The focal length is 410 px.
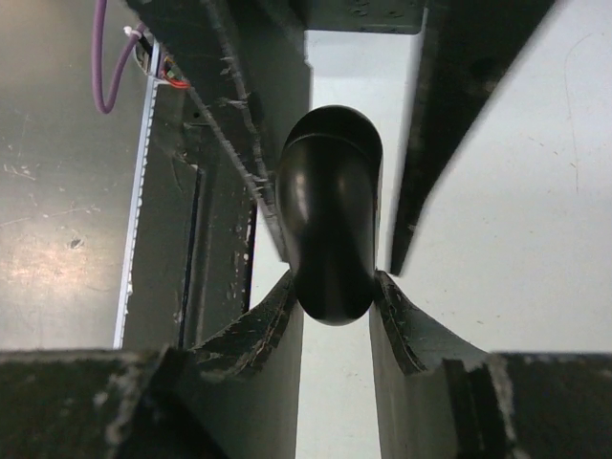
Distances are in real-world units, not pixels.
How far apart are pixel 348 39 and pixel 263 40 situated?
37.2 cm

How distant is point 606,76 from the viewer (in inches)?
14.96

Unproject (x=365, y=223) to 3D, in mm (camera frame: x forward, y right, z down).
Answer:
(98, 15, -1)

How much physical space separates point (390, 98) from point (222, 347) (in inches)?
15.07

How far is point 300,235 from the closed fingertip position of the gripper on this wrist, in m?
0.055

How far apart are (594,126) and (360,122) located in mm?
392

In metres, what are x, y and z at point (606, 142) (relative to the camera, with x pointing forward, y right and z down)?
(0.371, 0.290, -0.084)

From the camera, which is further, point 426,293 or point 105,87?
point 105,87

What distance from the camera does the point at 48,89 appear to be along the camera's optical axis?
0.477 meters

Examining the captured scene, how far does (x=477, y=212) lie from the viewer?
1.255ft

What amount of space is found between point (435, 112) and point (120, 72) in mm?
455

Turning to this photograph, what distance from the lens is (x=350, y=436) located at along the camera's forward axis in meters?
0.373

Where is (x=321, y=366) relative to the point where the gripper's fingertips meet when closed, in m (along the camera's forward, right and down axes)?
(0.238, 0.004, 0.111)

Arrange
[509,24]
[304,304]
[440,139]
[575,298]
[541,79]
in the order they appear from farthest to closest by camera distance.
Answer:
[541,79], [575,298], [304,304], [440,139], [509,24]

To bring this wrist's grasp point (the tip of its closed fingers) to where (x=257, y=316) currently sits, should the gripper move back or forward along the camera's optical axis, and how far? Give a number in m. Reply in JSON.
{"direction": "back", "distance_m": 0.050}

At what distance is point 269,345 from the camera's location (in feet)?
0.268

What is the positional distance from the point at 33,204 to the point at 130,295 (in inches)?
5.94

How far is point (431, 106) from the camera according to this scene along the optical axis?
0.086m

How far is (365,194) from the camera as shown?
0.308ft

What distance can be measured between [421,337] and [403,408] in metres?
0.020

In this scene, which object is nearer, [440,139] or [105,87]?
[440,139]

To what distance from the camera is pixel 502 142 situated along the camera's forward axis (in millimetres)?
388

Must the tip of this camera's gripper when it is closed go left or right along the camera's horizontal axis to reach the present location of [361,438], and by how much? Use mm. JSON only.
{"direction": "right", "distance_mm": 40}

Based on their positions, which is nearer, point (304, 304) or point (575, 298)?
point (304, 304)

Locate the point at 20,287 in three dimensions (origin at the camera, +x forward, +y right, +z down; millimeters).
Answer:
(445, -293, 60)

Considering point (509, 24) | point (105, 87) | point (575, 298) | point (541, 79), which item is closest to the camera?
point (509, 24)

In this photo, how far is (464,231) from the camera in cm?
38.2
